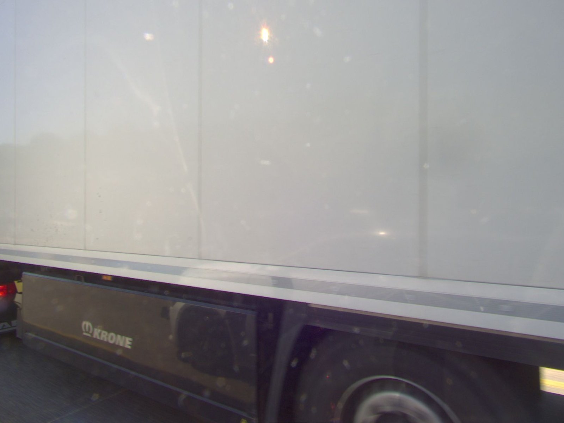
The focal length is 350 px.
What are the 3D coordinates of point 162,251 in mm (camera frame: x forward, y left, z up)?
(2094, 746, -231)

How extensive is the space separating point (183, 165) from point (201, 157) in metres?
0.13

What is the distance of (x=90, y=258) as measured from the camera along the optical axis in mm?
2456

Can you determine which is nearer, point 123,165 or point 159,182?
point 159,182

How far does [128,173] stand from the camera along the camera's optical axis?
2.32m

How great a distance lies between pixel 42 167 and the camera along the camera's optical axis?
294 cm

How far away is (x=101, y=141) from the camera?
2.47 metres

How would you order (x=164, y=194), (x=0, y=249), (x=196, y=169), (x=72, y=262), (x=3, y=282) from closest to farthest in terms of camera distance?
(x=196, y=169) < (x=164, y=194) < (x=72, y=262) < (x=0, y=249) < (x=3, y=282)

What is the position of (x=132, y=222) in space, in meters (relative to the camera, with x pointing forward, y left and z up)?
(2.27, 1.00, -0.07)

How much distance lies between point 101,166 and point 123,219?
44cm

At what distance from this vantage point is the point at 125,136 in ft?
7.67

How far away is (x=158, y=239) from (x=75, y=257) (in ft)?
2.90

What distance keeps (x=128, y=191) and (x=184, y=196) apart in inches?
20.2

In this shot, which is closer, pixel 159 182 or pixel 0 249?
pixel 159 182

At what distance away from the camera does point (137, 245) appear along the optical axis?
2.23 m

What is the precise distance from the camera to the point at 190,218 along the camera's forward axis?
2.00 meters

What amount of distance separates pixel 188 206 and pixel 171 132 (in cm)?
44

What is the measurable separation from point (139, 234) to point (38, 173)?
1.43 m

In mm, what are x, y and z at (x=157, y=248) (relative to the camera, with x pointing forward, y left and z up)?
(2113, 779, -217)

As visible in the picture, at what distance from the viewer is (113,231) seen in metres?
2.37

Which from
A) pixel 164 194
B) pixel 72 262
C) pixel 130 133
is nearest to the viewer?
pixel 164 194

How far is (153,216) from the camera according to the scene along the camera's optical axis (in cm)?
217

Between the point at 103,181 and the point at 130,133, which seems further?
the point at 103,181
